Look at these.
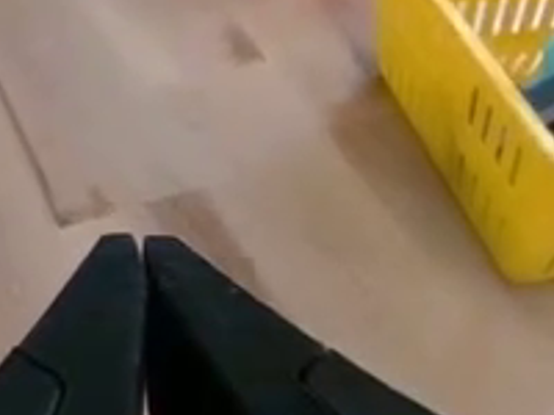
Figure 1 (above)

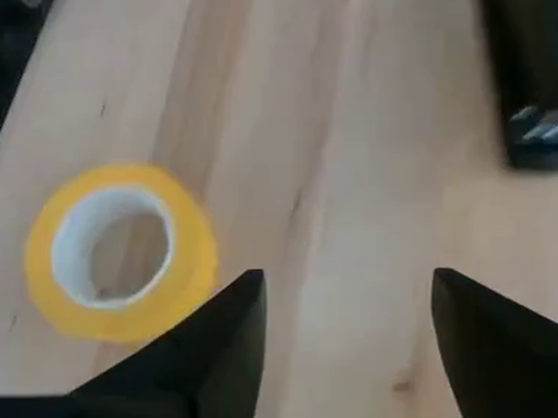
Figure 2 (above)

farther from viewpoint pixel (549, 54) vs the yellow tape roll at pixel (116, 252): The yellow tape roll at pixel (116, 252)
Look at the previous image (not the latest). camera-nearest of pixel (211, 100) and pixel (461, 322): Pixel (461, 322)
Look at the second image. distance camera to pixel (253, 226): 191 millimetres
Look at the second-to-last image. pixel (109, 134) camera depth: 267 millimetres
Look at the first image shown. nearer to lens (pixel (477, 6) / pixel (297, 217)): Pixel (297, 217)
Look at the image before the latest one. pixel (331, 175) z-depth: 270 millimetres
